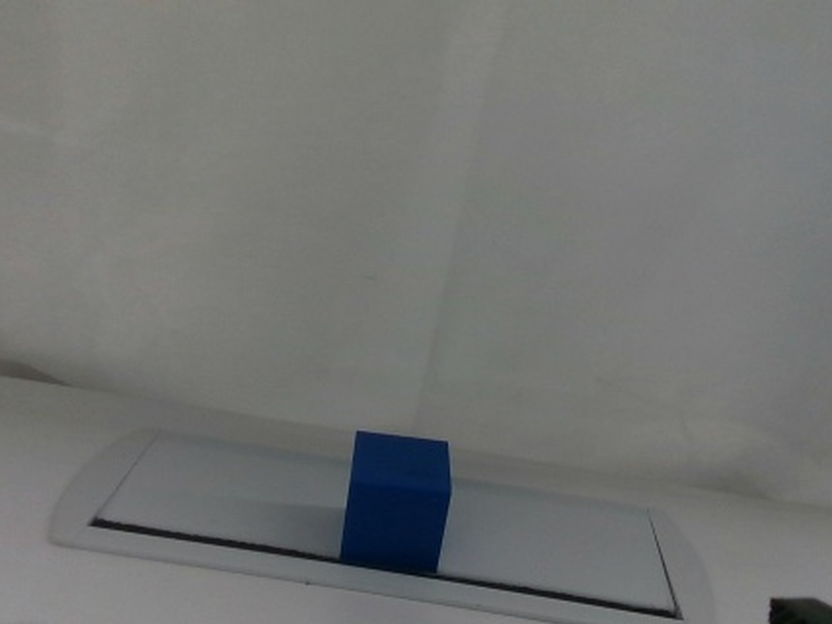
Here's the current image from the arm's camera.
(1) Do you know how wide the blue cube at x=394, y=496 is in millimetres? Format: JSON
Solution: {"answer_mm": 47}
